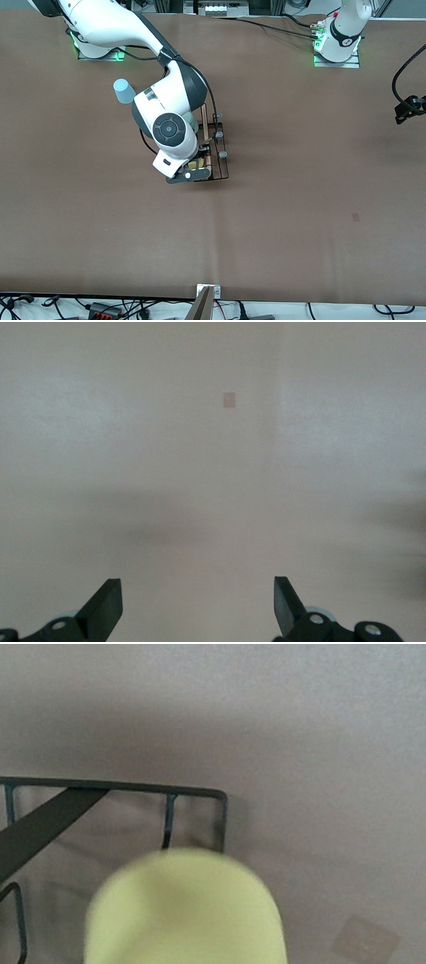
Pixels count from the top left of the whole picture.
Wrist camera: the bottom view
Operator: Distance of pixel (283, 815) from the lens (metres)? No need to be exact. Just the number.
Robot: 0.28
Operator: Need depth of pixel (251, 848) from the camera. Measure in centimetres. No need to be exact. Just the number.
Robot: 28
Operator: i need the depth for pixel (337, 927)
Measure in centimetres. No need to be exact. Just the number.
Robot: 29
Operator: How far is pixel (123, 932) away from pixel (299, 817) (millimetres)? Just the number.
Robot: 124
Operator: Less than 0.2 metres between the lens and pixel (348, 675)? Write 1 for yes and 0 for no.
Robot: 0
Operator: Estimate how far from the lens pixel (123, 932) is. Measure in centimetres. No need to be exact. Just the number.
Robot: 18
